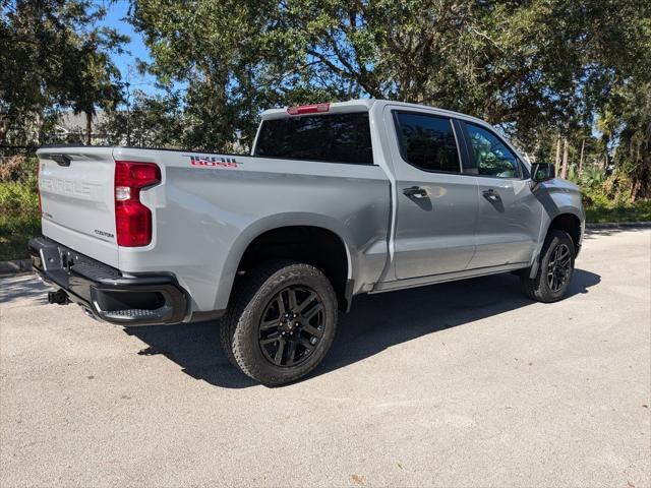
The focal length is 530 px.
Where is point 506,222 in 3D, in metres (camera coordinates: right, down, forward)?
(1.74, -0.21, 5.15)

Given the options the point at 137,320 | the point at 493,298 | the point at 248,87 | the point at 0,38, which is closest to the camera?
the point at 137,320

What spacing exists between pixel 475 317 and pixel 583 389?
5.56 ft

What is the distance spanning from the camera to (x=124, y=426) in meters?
3.07

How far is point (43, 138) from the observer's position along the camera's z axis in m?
12.0

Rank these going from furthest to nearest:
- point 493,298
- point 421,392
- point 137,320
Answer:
1. point 493,298
2. point 421,392
3. point 137,320

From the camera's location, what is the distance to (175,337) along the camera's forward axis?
14.8ft

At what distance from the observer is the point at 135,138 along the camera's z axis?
1264cm

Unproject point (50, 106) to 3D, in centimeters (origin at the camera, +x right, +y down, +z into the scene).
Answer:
(-559, -280, 1086)

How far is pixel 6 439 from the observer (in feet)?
9.46

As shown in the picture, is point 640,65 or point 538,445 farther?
point 640,65

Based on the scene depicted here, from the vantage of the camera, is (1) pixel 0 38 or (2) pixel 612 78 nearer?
(1) pixel 0 38

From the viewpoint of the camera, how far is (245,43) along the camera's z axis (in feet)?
33.2

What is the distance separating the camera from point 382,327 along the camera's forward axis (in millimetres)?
5023

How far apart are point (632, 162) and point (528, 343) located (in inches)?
1079

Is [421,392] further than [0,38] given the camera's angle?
No

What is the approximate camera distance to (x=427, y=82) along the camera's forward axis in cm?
1191

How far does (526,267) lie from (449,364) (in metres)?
2.08

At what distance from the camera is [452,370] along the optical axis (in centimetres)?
411

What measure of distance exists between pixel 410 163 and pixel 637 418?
2.37 metres

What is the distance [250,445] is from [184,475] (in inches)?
16.3

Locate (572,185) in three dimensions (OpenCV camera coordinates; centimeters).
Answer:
(290, -69, 629)

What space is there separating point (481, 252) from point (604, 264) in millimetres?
5080
